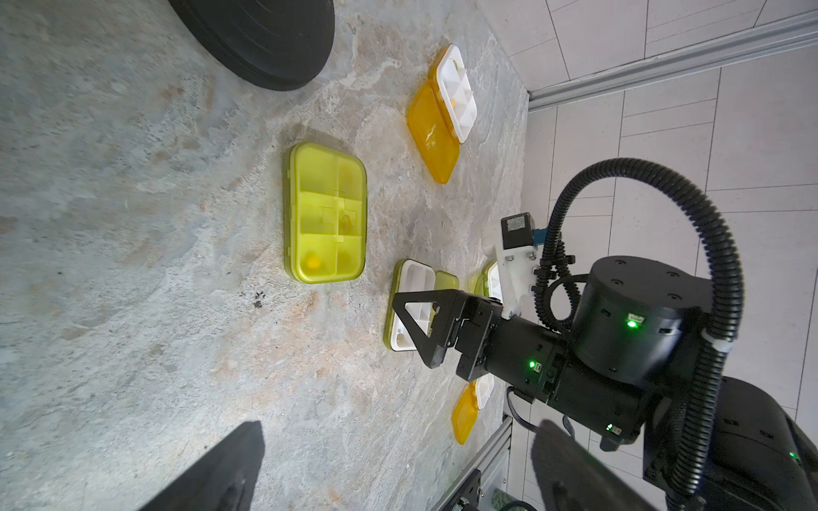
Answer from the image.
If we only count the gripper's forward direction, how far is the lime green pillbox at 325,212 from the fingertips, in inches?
5.6
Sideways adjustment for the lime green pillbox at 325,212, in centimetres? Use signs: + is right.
-5.3
